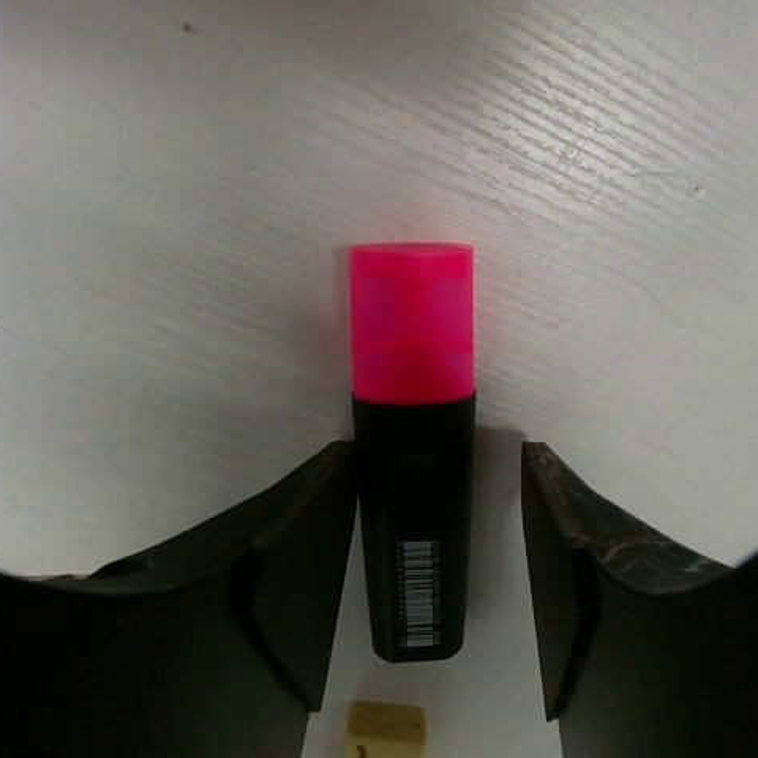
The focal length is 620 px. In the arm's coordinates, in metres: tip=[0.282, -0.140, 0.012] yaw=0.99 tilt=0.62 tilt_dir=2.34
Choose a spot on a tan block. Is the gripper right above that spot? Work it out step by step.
Tan block: at (384, 730)
Going straight down, the gripper lands at: (436, 454)
Error right in the image ≈ -0.016 m
Error up in the image ≈ -0.080 m
Image right, in the arm's axes = (cos(yaw), sin(yaw)) = (cos(0.99), sin(0.99)) = (0.549, 0.836)
Image up, in the arm's axes = (-sin(yaw), cos(yaw)) = (-0.836, 0.549)
Move = error right × image right + error up × image up = -0.016 × (0.549, 0.836) + (-0.080) × (-0.836, 0.549) = (0.058, -0.057) m
New position = tip + move = (0.282, -0.140) + (0.058, -0.057) = (0.340, -0.197) m
Length of the move = √(0.058² + (-0.057)²) = 0.081 m
Lined up (within 0.02 m)? 0.081 ≥ 0.02, so no
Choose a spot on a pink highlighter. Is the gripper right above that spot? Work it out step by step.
Pink highlighter: at (412, 288)
Going straight down, the gripper lands at: (436, 454)
Error right in the image ≈ -0.006 m
Error up in the image ≈ 0.042 m
Image right, in the arm's axes = (cos(yaw), sin(yaw)) = (cos(0.99), sin(0.99)) = (0.549, 0.836)
Image up, in the arm's axes = (-sin(yaw), cos(yaw)) = (-0.836, 0.549)
Move = error right × image right + error up × image up = -0.006 × (0.549, 0.836) + 0.042 × (-0.836, 0.549) = (-0.038, 0.018) m
New position = tip + move = (0.282, -0.140) + (-0.038, 0.018) = (0.244, -0.122) m
Length of the move = √((-0.038)² + 0.018²) = 0.042 m
Lined up (within 0.02 m)? 0.042 ≥ 0.02, so no
